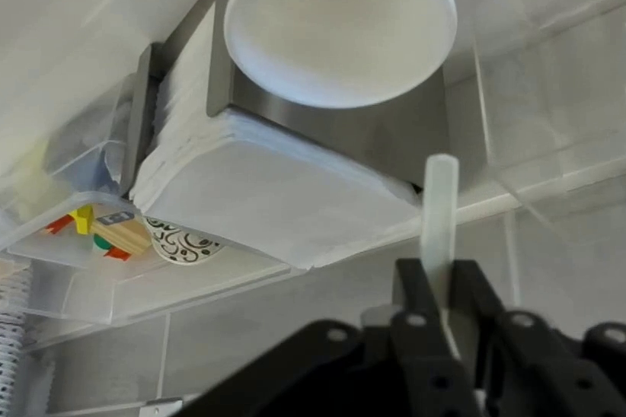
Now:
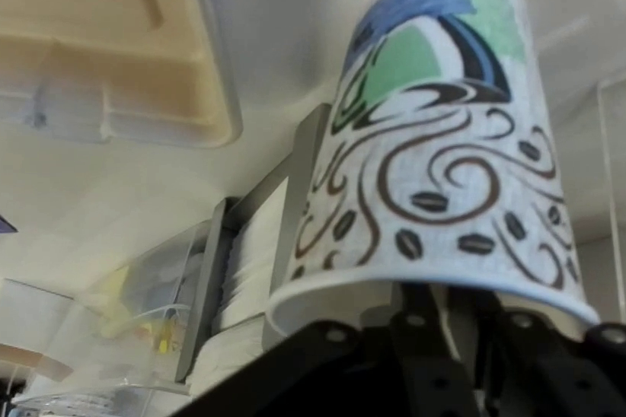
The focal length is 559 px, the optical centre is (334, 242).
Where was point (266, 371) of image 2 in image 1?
on the gripper
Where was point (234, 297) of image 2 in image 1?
[167, 123]
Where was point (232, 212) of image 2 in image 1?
[158, 56]
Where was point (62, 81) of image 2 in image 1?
out of view
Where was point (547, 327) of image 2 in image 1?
on the gripper
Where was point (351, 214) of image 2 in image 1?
out of view
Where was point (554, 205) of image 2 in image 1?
out of view
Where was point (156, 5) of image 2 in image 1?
out of view
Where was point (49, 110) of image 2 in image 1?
out of view
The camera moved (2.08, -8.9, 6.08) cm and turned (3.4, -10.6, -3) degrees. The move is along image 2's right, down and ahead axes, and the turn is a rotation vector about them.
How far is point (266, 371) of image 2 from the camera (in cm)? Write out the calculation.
Match in image 1: it moves with the camera, so can't triangulate
Estimated depth ~ 10.7 cm
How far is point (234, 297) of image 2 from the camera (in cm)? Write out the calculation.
Match in image 1: (167, 123)
Lens distortion: small
Corrected for the turn = (167, 123) rotated by (-3.4, 10.6, 3) degrees = (281, 155)
Disparity in y = 155 - 297 = -142 px
Pixels from centre = 155 - 242 = -87 px
Depth = (focal length * move down - pixels from centre * move ahead) / disparity = (559 * (-8.9) - (-87) * 6.08) / (-142) = (-4975.1 - (-528.96)) / (-142) = -4446.14 / (-142) = 31.3 cm
